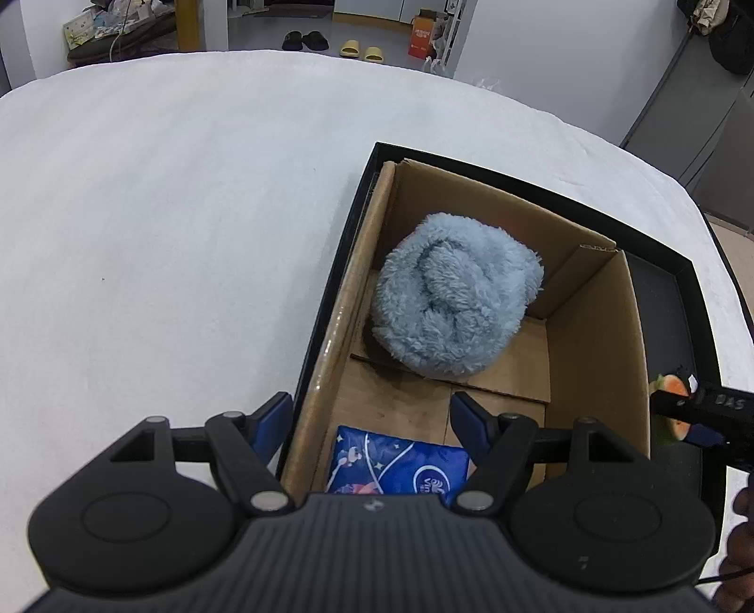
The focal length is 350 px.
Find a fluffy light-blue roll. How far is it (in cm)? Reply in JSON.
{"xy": [452, 302], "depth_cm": 15.0}
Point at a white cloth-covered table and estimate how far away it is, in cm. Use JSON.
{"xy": [165, 212], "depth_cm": 25.0}
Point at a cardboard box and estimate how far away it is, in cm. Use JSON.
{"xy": [632, 340], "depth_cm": 14.3}
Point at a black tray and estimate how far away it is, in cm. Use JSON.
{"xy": [660, 293], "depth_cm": 29.5}
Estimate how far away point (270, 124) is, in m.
0.335
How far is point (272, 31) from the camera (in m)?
1.576
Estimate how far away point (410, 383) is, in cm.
19.9
